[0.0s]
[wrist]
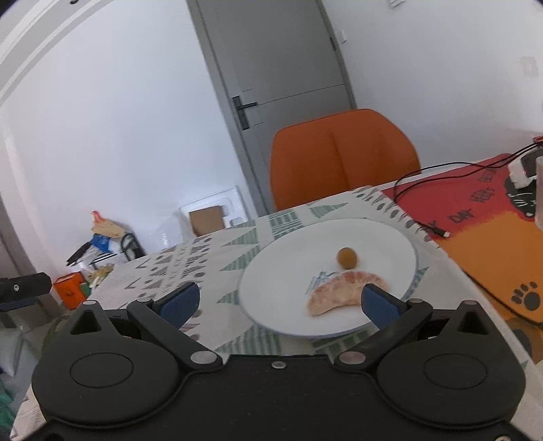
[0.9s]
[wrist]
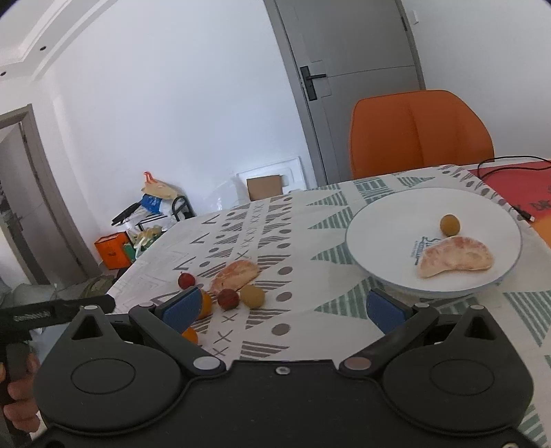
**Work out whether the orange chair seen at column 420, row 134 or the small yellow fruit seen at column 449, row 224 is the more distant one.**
The orange chair

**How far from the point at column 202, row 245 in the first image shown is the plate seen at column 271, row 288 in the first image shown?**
About 26.9 cm

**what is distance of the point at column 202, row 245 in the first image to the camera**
About 52.2 cm

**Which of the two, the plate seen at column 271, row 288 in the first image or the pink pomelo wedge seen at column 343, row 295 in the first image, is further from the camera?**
The plate

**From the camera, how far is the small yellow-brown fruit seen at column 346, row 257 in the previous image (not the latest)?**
About 30.2 cm

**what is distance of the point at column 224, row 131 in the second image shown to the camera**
About 165.5 cm

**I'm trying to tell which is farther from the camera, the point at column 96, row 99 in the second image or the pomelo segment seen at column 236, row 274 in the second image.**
The point at column 96, row 99 in the second image

